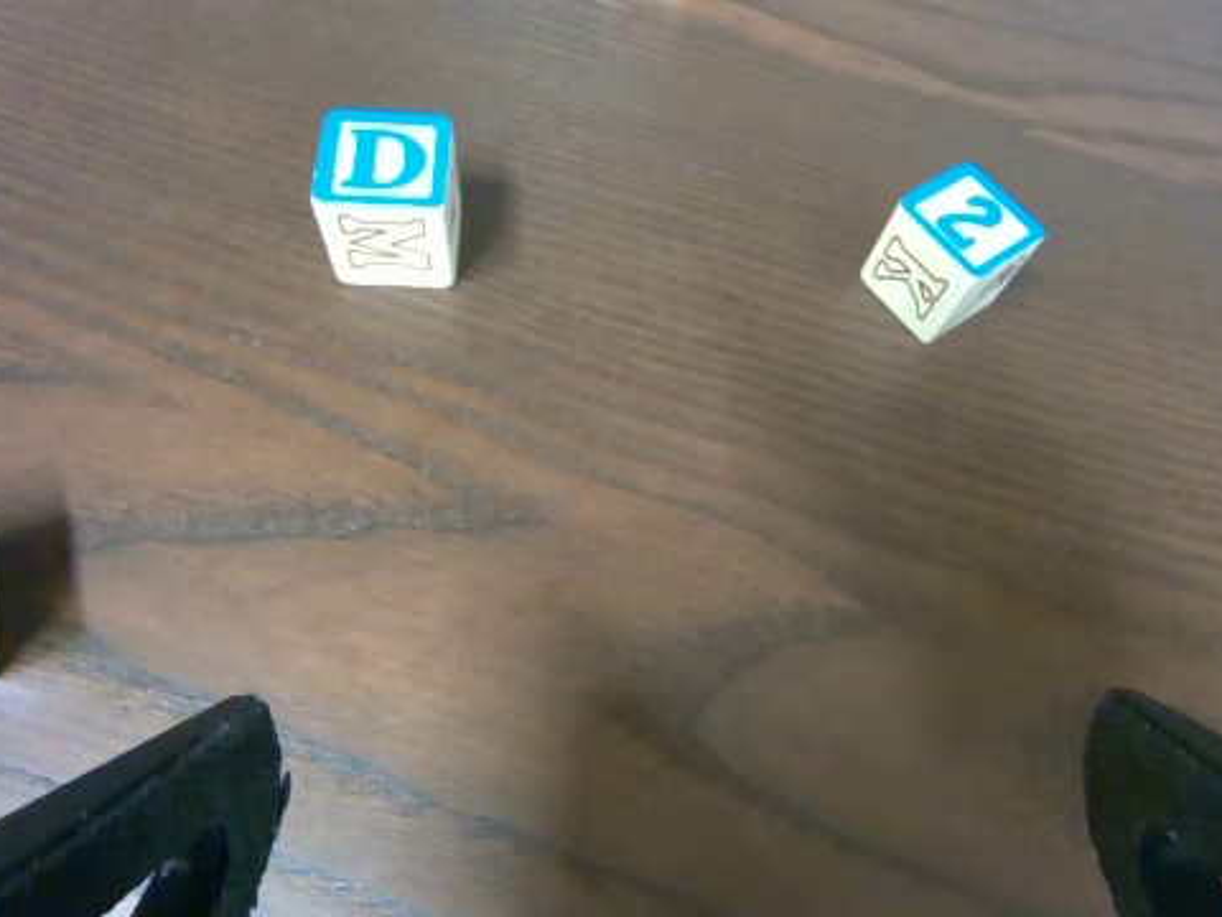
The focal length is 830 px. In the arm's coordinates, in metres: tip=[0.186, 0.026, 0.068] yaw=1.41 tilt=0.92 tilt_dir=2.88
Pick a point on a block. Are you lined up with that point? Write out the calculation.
Block: at (958, 243)
Where the gripper would land if lowered straight down: (616, 814)
Offset right in the image ≈ 0.076 m
Offset up in the image ≈ 0.129 m
Image right, in the arm's axes = (cos(yaw), sin(yaw)) = (cos(1.41), sin(1.41)) = (0.160, 0.987)
Image up, in the arm's axes = (-sin(yaw), cos(yaw)) = (-0.987, 0.160)
Move = offset right · image right + offset up · image up = 0.076 · (0.160, 0.987) + 0.129 · (-0.987, 0.160) = (-0.115, 0.096) m
New position = tip + move = (0.186, 0.026) + (-0.115, 0.096) = (0.071, 0.122) m
Distance to move = √((-0.115)² + 0.096²) = 0.150 m
Lined up (within 0.02 m)? 0.150 ≥ 0.02, so no
